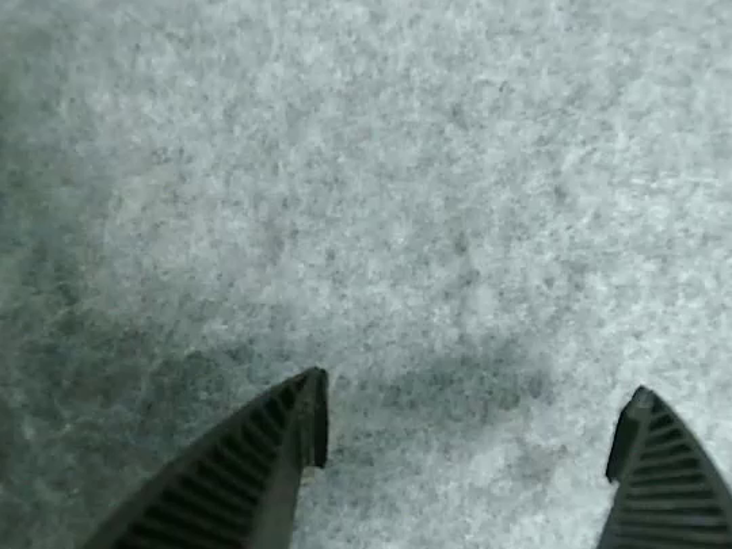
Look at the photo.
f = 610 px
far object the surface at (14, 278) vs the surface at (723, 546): The surface at (14, 278).
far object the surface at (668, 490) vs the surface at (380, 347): The surface at (380, 347).
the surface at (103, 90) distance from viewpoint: 0.138 m.
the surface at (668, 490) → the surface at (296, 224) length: 0.087 m.
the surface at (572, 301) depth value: 0.133 m.
